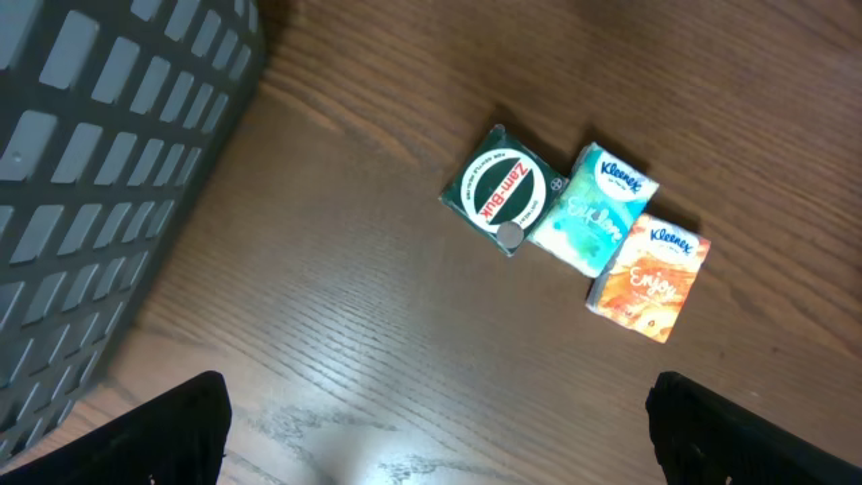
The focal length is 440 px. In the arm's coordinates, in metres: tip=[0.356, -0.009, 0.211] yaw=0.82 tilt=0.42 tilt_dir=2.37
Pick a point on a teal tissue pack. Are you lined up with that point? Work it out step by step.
Teal tissue pack: at (582, 231)
Where the gripper would land: (429, 280)
Error right in the picture ≈ 0.098 m
Error up in the picture ≈ 0.037 m
Picture right, in the arm's axes = (cos(yaw), sin(yaw)) = (cos(0.82), sin(0.82)) = (0.682, 0.731)
Picture up, in the arm's axes = (-sin(yaw), cos(yaw)) = (-0.731, 0.682)
Move = error right * picture right + error up * picture up = 0.098 * (0.682, 0.731) + 0.037 * (-0.731, 0.682) = (0.040, 0.097) m
New position = tip + move = (0.356, -0.009) + (0.040, 0.097) = (0.396, 0.088) m
Length of the move = sqrt(0.040^2 + 0.097^2) = 0.105 m
Lined up (within 0.02 m)? 0.105 >= 0.02, so no
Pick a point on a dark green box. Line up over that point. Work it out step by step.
Dark green box: at (507, 186)
Where the gripper would land: (429, 280)
Error right in the picture ≈ 0.050 m
Error up in the picture ≈ 0.065 m
Picture right, in the arm's axes = (cos(yaw), sin(yaw)) = (cos(0.82), sin(0.82)) = (0.682, 0.731)
Picture up, in the arm's axes = (-sin(yaw), cos(yaw)) = (-0.731, 0.682)
Move = error right * picture right + error up * picture up = 0.050 * (0.682, 0.731) + 0.065 * (-0.731, 0.682) = (-0.013, 0.081) m
New position = tip + move = (0.356, -0.009) + (-0.013, 0.081) = (0.343, 0.072) m
Length of the move = sqrt((-0.013)^2 + 0.081^2) = 0.082 m
Lined up before moving (within 0.02 m)? 0.082 >= 0.02, so no
